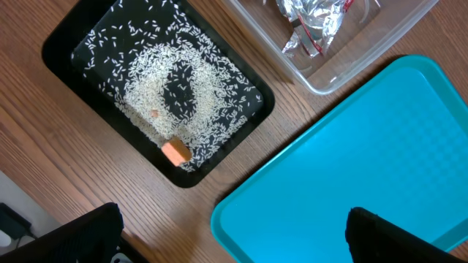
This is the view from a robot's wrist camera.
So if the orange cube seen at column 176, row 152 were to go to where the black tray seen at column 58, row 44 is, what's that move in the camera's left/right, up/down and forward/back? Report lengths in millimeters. left 154 millimetres; up 144 millimetres; back 12 millimetres
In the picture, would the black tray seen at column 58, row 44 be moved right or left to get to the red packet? right
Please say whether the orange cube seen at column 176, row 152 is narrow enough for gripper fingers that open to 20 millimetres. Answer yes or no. no
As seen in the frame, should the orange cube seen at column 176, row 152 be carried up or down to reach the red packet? up
